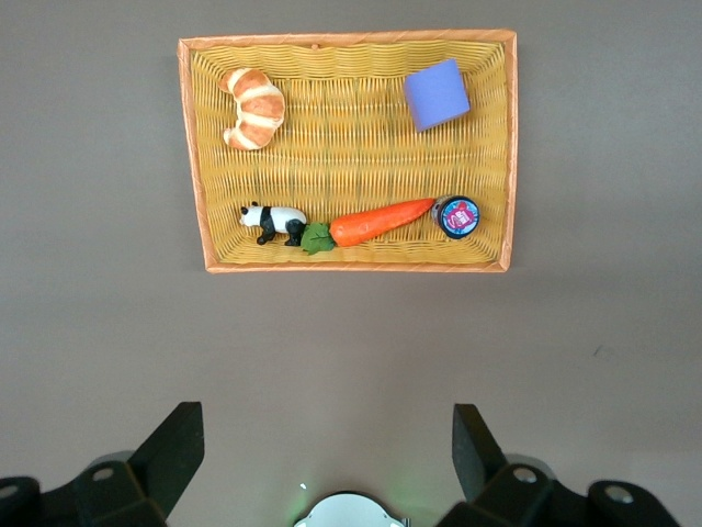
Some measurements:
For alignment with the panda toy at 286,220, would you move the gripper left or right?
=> left
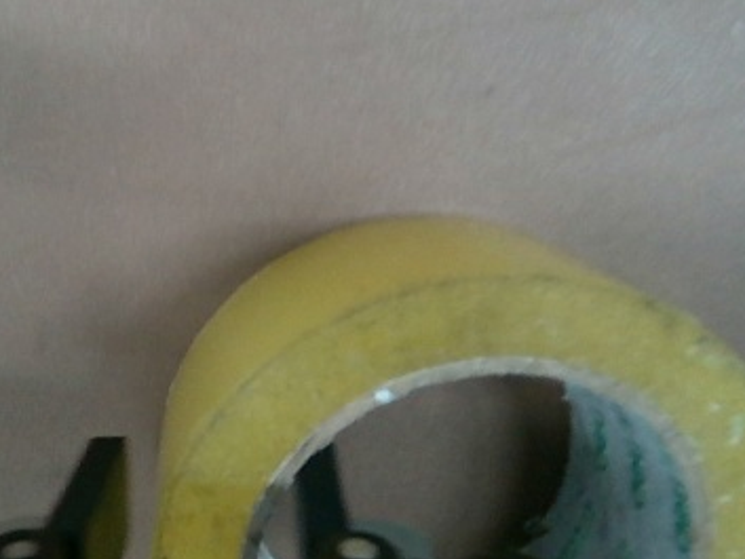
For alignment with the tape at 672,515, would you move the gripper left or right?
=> right
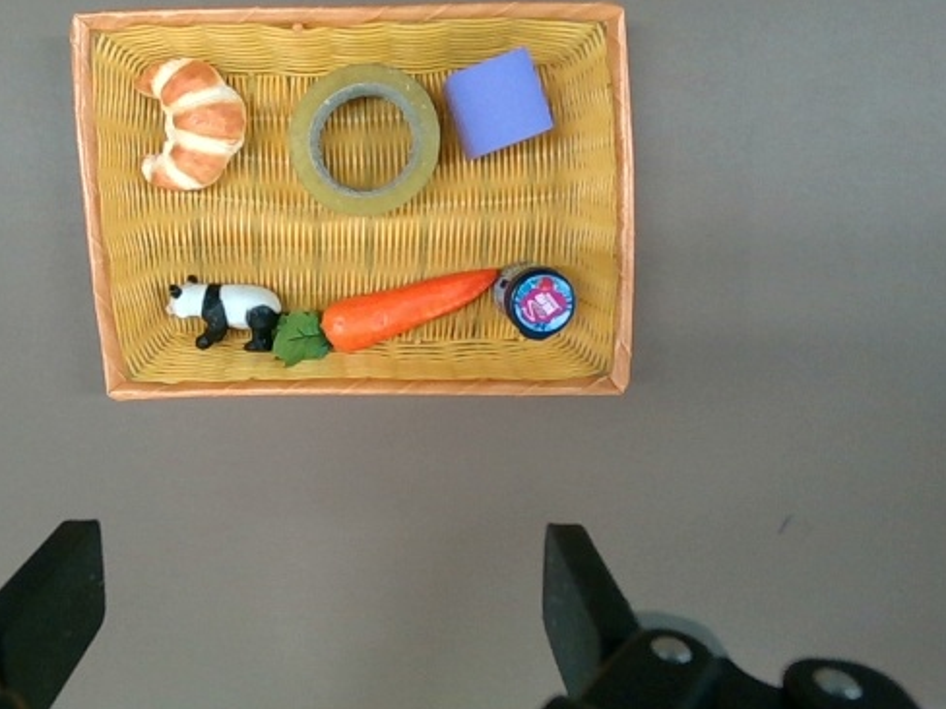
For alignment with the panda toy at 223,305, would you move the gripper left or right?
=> left
